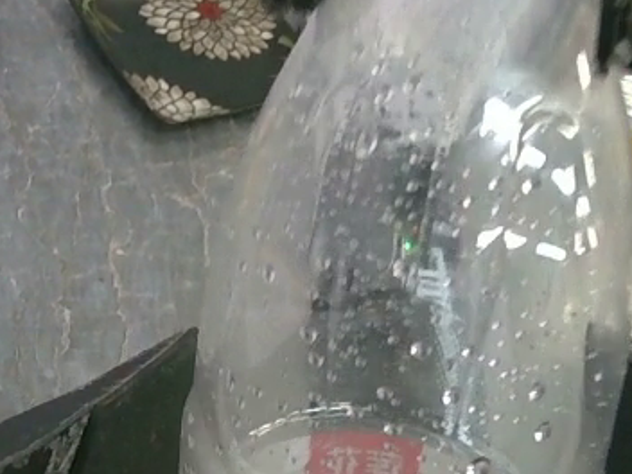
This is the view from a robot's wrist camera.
the spot at <270, 270> depth value (m): 0.080
further back: the spot at <184, 327> or the spot at <284, 218>: spot at <184, 327>
the spot at <284, 218> distance from the spot at <435, 453> (m): 0.031
the spot at <605, 45> vs the spot at <54, 193> farther: spot at <54, 193>
camera range to the spot at <435, 453> (m): 0.077
depth of the spot at <444, 385> (m): 0.074
